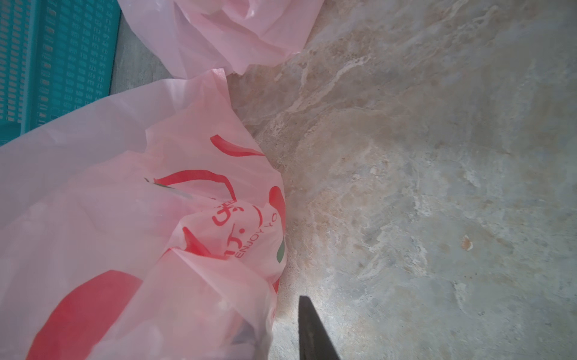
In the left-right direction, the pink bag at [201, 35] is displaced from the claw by 7 centimetres left.
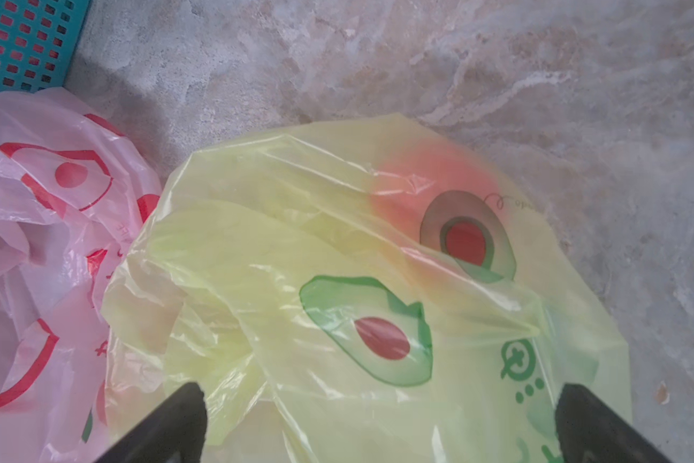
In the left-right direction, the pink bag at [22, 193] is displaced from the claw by 28 centimetres left.
